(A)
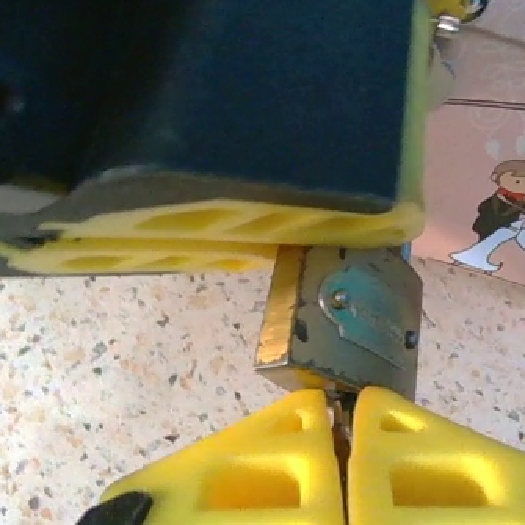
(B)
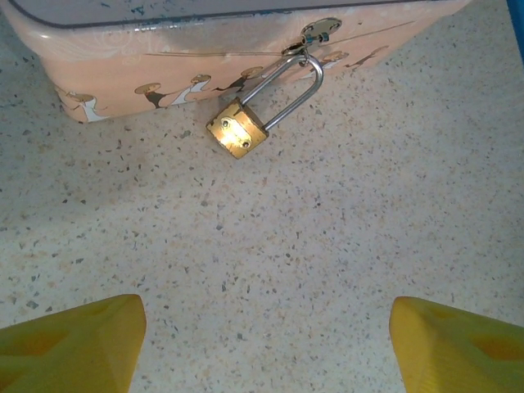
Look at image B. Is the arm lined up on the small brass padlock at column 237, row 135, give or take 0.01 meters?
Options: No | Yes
No
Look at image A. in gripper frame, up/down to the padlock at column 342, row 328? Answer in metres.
up: 0.015 meters
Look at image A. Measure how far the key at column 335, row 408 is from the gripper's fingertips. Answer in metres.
0.010 meters
